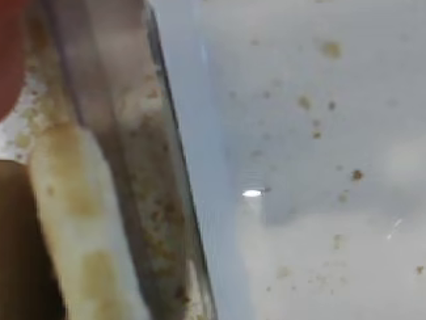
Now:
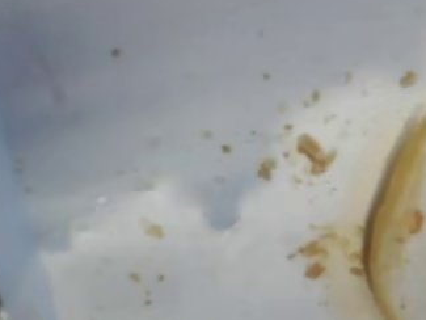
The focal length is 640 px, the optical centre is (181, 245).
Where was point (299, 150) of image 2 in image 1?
out of view
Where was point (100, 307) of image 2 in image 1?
[265, 136]
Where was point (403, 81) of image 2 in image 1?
out of view
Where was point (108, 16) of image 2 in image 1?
out of view
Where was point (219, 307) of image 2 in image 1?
[394, 146]
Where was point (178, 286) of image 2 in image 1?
[350, 117]
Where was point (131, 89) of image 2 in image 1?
out of view
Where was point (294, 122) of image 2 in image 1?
out of view
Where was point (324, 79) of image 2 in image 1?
out of view
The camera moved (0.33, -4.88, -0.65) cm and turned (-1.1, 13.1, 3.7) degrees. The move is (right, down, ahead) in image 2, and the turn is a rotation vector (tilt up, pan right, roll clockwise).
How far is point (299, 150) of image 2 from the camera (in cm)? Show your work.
Same point in image 1: out of view, so can't triangulate
Estimated depth ≈ 16.6 cm
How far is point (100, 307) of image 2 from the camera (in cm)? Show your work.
Same point in image 1: (265, 136)
Lens distortion: small
Without the rotation = (265, 136) rotated by (1.1, -13.1, -3.7) degrees = (110, 123)
Disparity in y = 123 − 307 = -184 px
Pixels from centre = 123 − 245 = -122 px
Depth = (focal length × move down − pixels from centre × move ahead) / disparity = (640 × (-4.88) − (-122) × (-0.65)) / (-184) = (-3123.2 − 79.3) / (-184) = -3202.5 / (-184) = 17.4 cm
